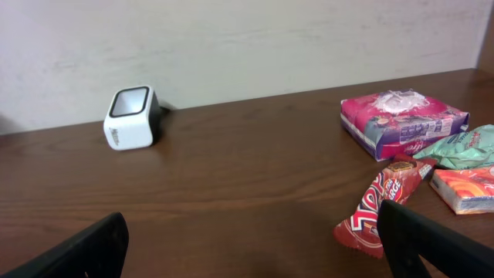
**Question:** Compute the distance along the gripper's forward axis from the finger tips to the pink tissue pack.
**Answer:** 25.4cm

**Question:** How far should the end effector advance along its axis to be level with the red candy bar?
**Answer:** 17.3cm

**Question:** would 10cm of forward travel leave the gripper short of the teal packet
Reply YES or NO.
**Answer:** YES

